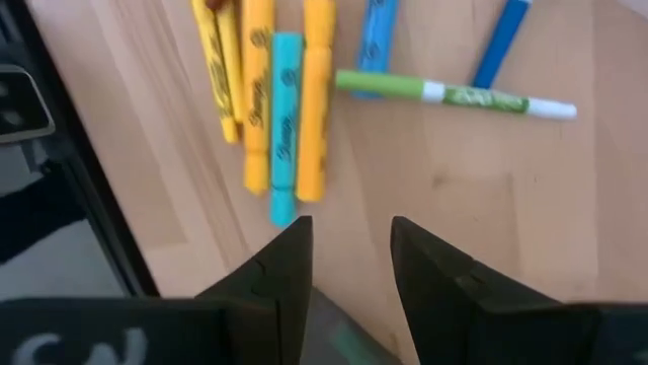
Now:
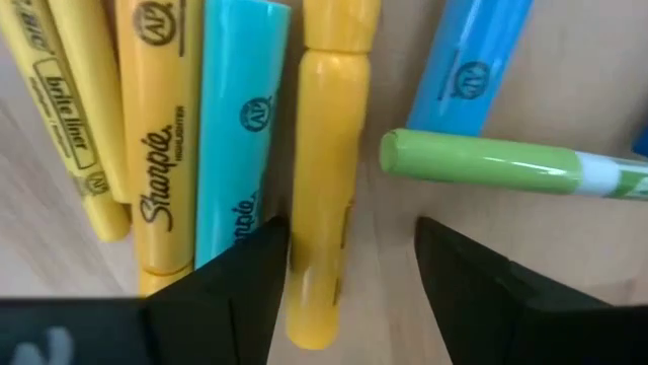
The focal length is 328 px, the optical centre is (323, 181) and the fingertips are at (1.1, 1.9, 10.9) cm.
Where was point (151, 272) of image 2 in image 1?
[254, 151]
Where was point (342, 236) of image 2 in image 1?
[323, 131]
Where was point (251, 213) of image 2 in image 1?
[292, 126]
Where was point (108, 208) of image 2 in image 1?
[232, 125]
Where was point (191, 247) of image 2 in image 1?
[269, 139]
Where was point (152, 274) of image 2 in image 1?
[254, 152]
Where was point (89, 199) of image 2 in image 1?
[225, 119]
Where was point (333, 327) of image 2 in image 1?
[321, 186]
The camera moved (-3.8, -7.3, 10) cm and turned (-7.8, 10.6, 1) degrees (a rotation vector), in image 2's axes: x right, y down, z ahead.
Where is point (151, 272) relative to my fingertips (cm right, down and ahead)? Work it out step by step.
Same point in image 1: (254, 151)
Lens distortion: small
With the camera's turn undone = (254, 151) rotated by (7.8, -10.6, -1) degrees = (184, 104)
Disparity in y = 104 - 272 = -168 px
Pixels from centre = 104 - 181 = -77 px
Depth = (focal length * move down - pixels from centre * move ahead) / disparity = (328 * (-7.3) - (-77) * 10) / (-168) = (-2394.4 - (-770)) / (-168) = -1624.4 / (-168) = 9.7 cm
Right of the camera = (x - centre x) * depth / focal length = (151 - 323) * 9.7 / 328 = -5.1 cm
Down from the camera = (y - centre y) * depth / focal length = (272 - 181) * 9.7 / 328 = 2.7 cm
From the fingertips = (right, down, depth) - fingertips = (-5.1, 2.7, 9.7) - (1.1, 1.9, 10.9) = (-6.2, 0.8, -1.2) cm
Is that point where the fingertips would close? no
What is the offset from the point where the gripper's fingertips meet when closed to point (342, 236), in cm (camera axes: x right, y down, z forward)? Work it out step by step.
Same point in image 1: (323, 131)
Lens distortion: small
With the camera's turn undone = (323, 131) rotated by (7.8, -10.6, -1) degrees = (259, 83)
Disparity in y = 83 - 236 = -153 px
Pixels from centre = 83 - 181 = -98 px
Depth = (focal length * move down - pixels from centre * move ahead) / disparity = (328 * (-7.3) - (-98) * 10) / (-153) = (-2394.4 - (-980)) / (-153) = -1414.4 / (-153) = 9.2 cm
Right of the camera = (x - centre x) * depth / focal length = (342 - 323) * 9.2 / 328 = 0.5 cm
Down from the camera = (y - centre y) * depth / focal length = (236 - 181) * 9.2 / 328 = 1.5 cm
From the fingertips = (right, down, depth) - fingertips = (0.5, 1.5, 9.2) - (1.1, 1.9, 10.9) = (-0.6, -0.4, -1.7) cm
Is that point where the fingertips would close? yes
